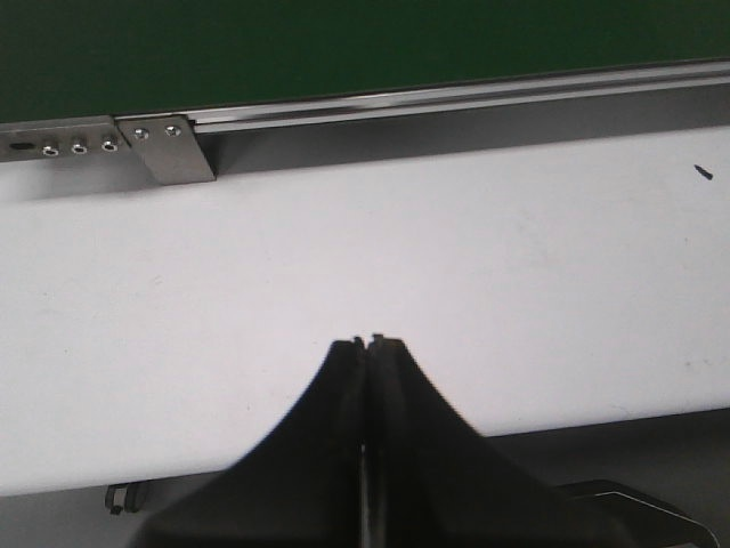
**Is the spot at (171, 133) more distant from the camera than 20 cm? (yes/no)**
Yes

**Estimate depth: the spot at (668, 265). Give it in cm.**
33.3 cm, roughly.

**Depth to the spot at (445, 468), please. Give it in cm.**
Somewhere near 6.8 cm.

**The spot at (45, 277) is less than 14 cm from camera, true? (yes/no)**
No

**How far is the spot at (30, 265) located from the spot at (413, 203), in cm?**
Straight line: 22.6 cm.

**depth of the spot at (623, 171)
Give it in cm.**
The spot at (623, 171) sits about 35.4 cm away.

